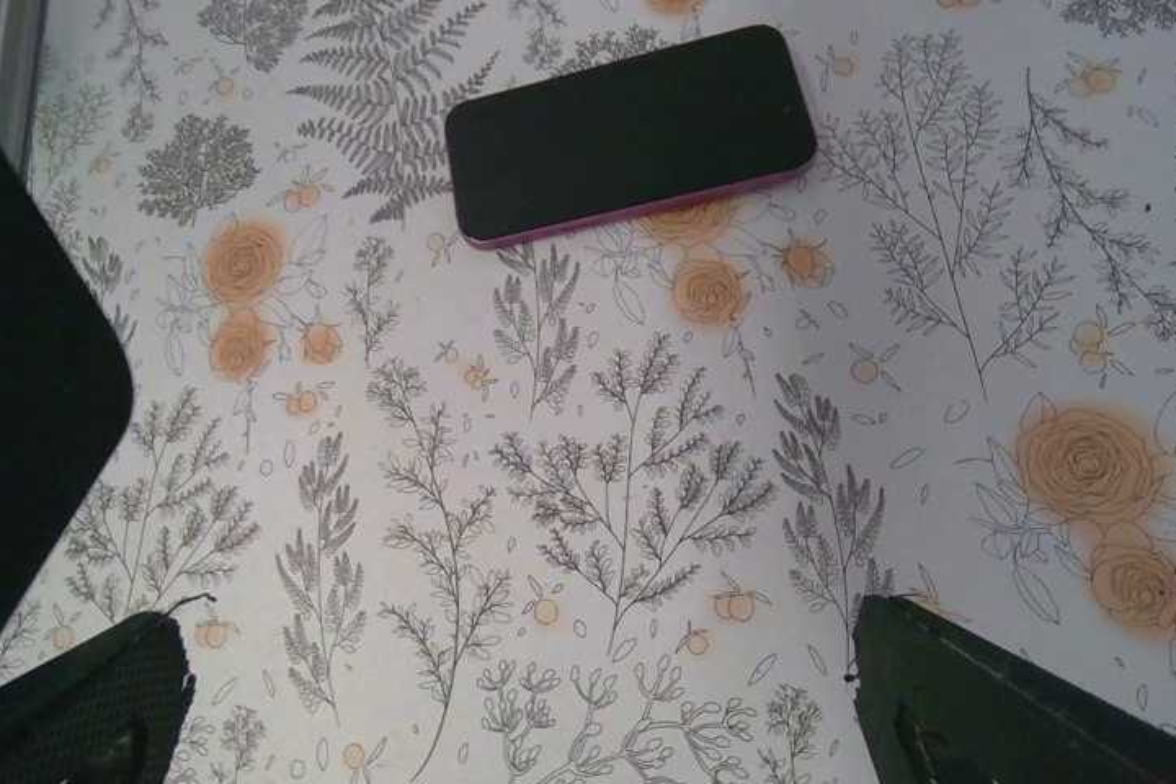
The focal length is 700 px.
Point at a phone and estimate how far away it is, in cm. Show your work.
Pixel: (663, 129)
Endpoints: (453, 183), (803, 93)
Size in the image = sqrt((803 - 453)^2 + (183 - 93)^2) = 361 px
Real size: about 14.7 cm
Distance = focal length * real size / size in the image = 700 * 14.7 / 361 = 28.5 cm
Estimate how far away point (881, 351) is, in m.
0.261
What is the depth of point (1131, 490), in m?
0.236
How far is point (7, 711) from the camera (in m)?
0.068
